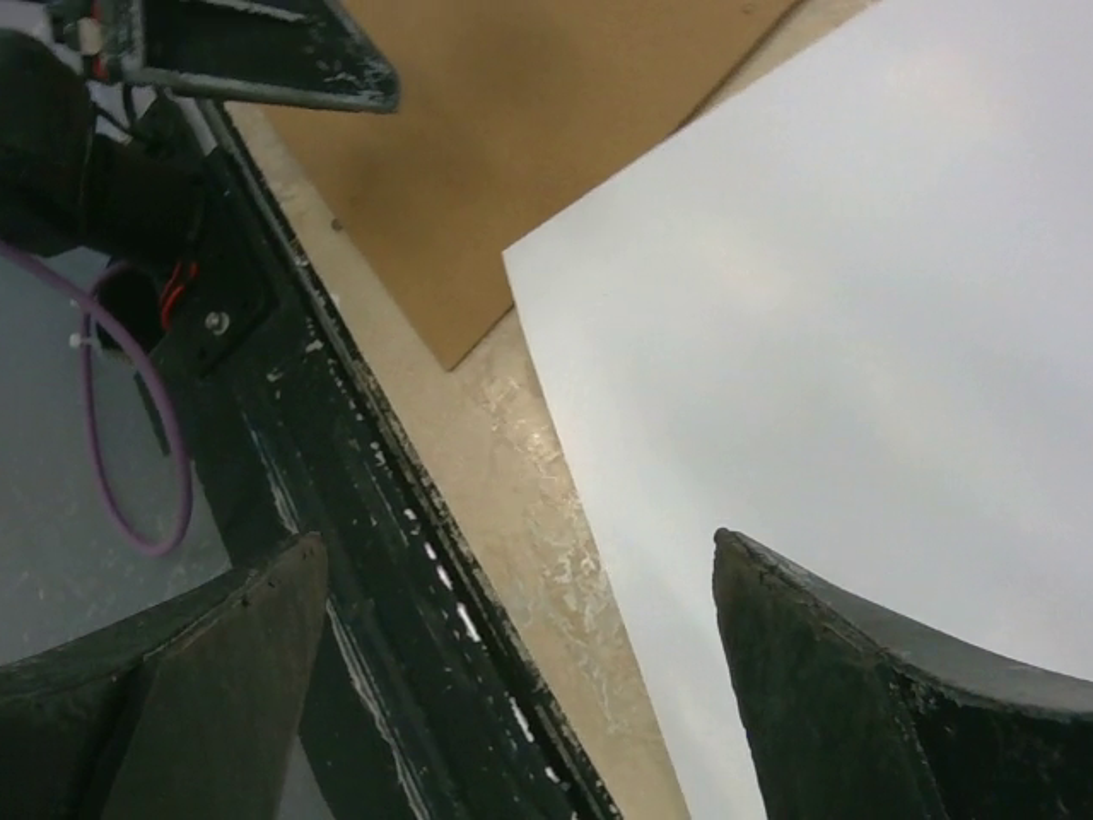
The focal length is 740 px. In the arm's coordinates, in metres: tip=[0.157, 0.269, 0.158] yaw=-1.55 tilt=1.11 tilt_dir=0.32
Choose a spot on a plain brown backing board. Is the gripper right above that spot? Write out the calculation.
Plain brown backing board: pixel (552, 84)
Going straight down, the gripper lands at: (715, 566)
Gap right in the picture ≈ -0.059 m
Gap up in the picture ≈ 0.210 m
Picture right, in the arm's axes = (cos(yaw), sin(yaw)) = (cos(-1.55), sin(-1.55)) = (0.021, -1.000)
Picture up, in the arm's axes = (-sin(yaw), cos(yaw)) = (1.000, 0.021)
Move = gap right · picture right + gap up · picture up = -0.059 · (0.021, -1.000) + 0.210 · (1.000, 0.021) = (0.209, 0.063) m
Target = tip + move = (0.157, 0.269) + (0.209, 0.063) = (0.366, 0.332) m
Distance to move = √(0.209² + 0.063²) = 0.218 m
Lined up (within 0.02 m)? 0.218 ≥ 0.02, so no
